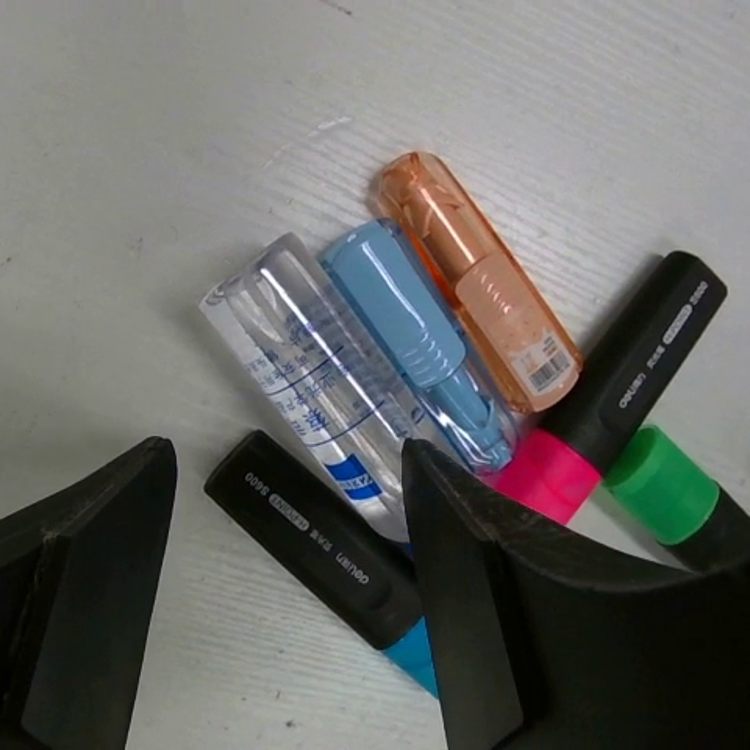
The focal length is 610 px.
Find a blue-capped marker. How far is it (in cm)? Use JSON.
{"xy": [310, 535], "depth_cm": 17.2}
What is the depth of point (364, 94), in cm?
17.4
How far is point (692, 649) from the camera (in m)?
0.041
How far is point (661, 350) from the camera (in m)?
0.186
